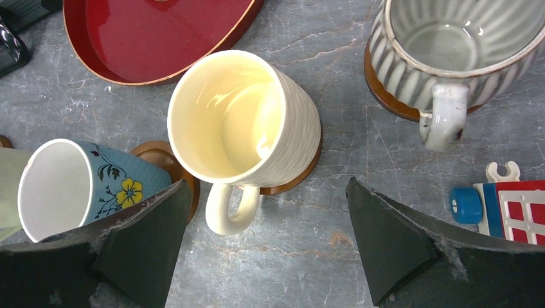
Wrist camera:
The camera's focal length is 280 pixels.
**Question:** Depth of the surface at (415, 253) from the viewer?
**Answer:** 80 mm

**Question:** How far away does the surface at (410, 227) sit from the point where this was shot?
**Answer:** 83 mm

**Question:** distance camera the surface at (24, 293)
**Answer:** 53 mm

**Question:** Find out if the surface at (30, 263) is farther than 37 mm from the camera
Write 1 for yes and 0 for no.
**Answer:** 1

**Question:** How much distance lies between the surface at (410, 227) and the surface at (325, 102), point to point?
**Answer:** 192 mm

